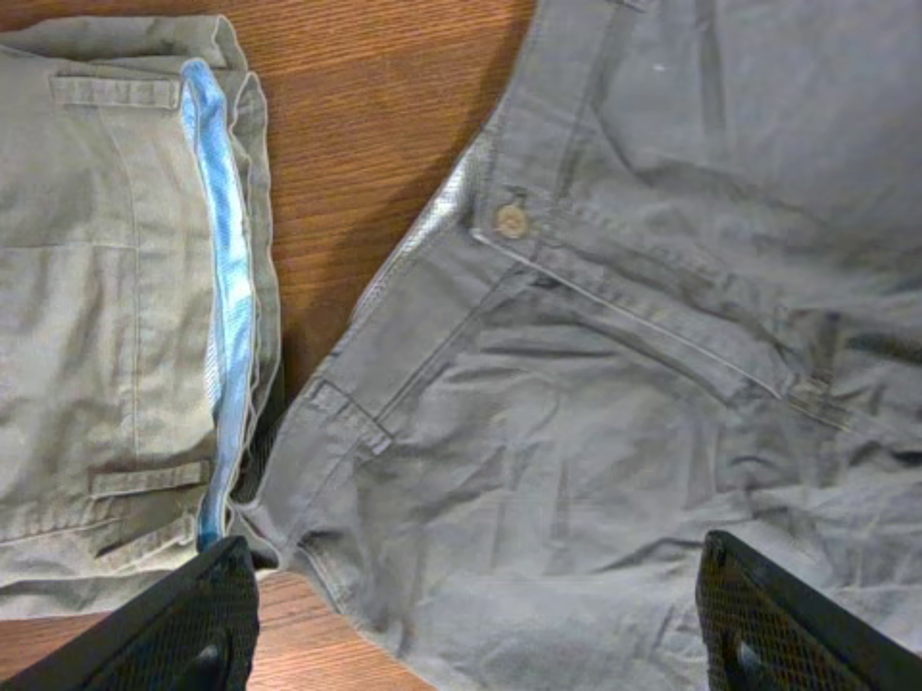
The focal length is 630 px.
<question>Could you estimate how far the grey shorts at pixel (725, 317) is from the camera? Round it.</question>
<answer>0.31 metres</answer>
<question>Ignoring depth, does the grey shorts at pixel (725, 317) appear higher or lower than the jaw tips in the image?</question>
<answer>higher</answer>
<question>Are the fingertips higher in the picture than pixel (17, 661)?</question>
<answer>yes</answer>
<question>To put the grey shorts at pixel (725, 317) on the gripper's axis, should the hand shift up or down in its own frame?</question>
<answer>down</answer>
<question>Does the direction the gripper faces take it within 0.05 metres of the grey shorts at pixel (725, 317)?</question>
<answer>no</answer>
